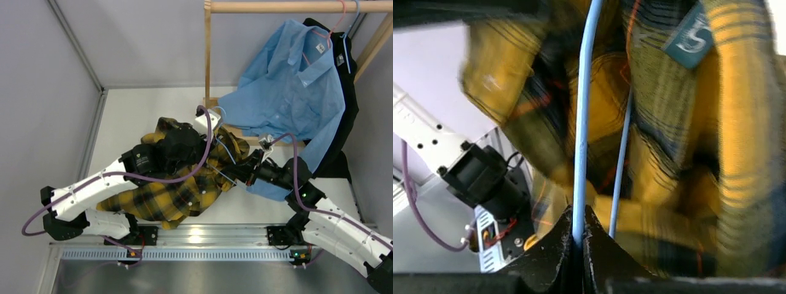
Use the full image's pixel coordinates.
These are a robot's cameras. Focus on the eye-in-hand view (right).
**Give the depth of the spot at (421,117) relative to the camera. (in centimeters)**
44.5 cm

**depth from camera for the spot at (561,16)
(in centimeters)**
14.3 cm

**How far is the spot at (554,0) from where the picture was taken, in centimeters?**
13.4 cm

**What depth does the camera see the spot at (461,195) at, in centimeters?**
47.6 cm

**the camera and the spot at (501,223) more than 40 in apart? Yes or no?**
no

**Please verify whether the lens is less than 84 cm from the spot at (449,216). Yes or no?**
yes

